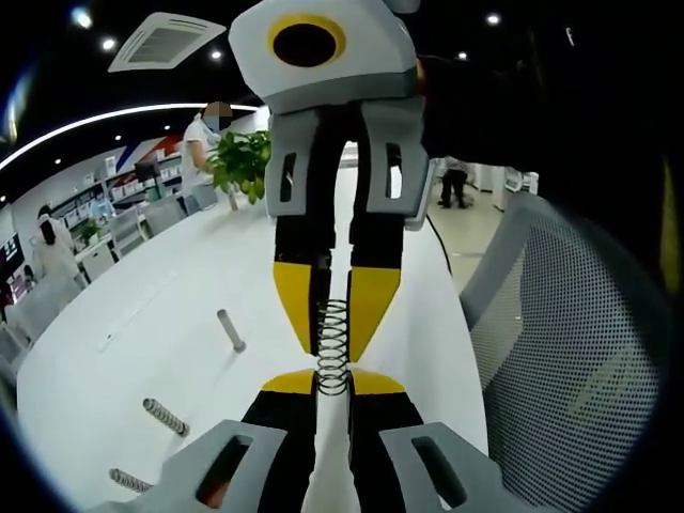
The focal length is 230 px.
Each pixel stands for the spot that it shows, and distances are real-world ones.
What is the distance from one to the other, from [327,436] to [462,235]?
249.4 centimetres

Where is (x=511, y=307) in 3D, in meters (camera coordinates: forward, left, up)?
(0.196, -0.196, -0.046)

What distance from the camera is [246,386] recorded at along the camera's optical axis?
0.643 feet

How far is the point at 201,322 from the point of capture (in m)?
0.291

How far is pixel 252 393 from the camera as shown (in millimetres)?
188

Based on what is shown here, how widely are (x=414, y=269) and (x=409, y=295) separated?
6.6cm

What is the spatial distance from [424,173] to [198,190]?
1.553 metres

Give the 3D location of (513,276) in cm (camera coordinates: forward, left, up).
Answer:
(20.3, -20.4, -1.2)

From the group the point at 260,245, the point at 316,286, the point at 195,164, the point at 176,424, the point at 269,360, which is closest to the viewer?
the point at 316,286

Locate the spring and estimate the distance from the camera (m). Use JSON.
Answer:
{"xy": [333, 346], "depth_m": 0.109}

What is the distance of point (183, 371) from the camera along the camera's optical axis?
0.209m

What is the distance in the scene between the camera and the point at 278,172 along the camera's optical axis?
4.16 inches

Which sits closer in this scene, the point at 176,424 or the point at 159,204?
the point at 176,424

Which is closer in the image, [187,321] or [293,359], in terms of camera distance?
[293,359]

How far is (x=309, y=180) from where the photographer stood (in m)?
0.103

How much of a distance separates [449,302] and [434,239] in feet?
0.659

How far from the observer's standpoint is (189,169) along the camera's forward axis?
1169 mm

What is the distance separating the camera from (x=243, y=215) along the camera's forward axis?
82.6 centimetres
